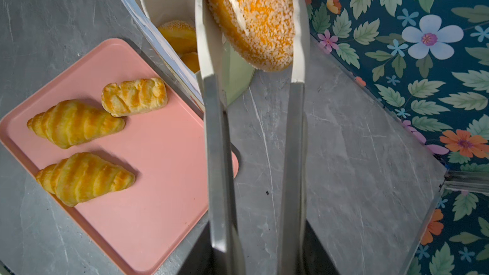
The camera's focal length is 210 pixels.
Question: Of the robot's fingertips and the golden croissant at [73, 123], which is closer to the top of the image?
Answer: the golden croissant at [73, 123]

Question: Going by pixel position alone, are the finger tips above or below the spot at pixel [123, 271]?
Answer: above

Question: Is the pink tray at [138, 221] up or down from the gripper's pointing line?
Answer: down

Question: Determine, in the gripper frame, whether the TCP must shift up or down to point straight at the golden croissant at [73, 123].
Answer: down

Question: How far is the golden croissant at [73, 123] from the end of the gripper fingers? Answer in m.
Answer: 0.423 metres

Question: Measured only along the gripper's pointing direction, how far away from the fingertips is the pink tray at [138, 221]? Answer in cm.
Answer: 20.4 centimetres

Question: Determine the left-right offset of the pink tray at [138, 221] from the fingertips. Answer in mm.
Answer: left by 218 millimetres

